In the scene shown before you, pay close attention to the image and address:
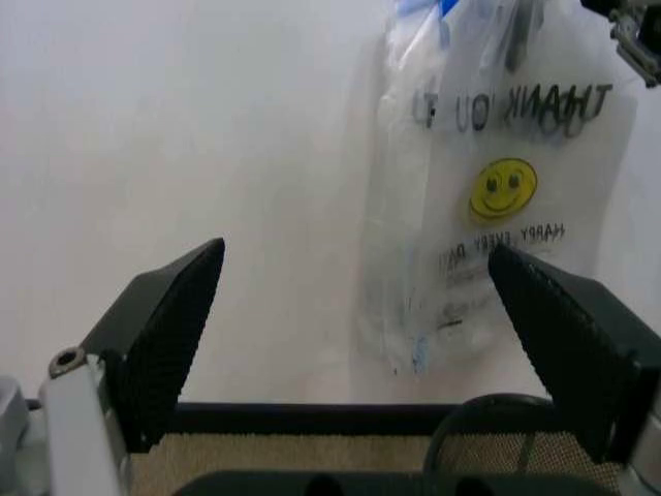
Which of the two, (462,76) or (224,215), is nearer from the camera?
(462,76)

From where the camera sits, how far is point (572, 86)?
0.42 meters

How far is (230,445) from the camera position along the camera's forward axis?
584 millimetres

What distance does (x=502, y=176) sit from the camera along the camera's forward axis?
1.484 ft

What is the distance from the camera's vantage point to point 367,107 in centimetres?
44.9

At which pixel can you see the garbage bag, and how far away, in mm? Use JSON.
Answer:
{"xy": [497, 207], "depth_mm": 461}

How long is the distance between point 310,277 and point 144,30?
32.2cm

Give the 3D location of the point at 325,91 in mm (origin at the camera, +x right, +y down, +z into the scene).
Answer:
(-3, -156, 439)

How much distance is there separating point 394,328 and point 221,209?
0.27m

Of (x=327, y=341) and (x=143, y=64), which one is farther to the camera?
(x=327, y=341)

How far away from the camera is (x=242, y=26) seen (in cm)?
40.9

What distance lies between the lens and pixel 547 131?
443 millimetres

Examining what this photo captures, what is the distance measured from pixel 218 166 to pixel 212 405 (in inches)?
12.31

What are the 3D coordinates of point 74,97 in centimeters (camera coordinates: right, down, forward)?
(-31.8, -14.5, 42.1)

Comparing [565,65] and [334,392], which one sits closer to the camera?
[565,65]

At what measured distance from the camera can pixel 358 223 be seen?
494 millimetres

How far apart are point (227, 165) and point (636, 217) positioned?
0.63 meters

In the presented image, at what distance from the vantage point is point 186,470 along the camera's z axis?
21.48 inches
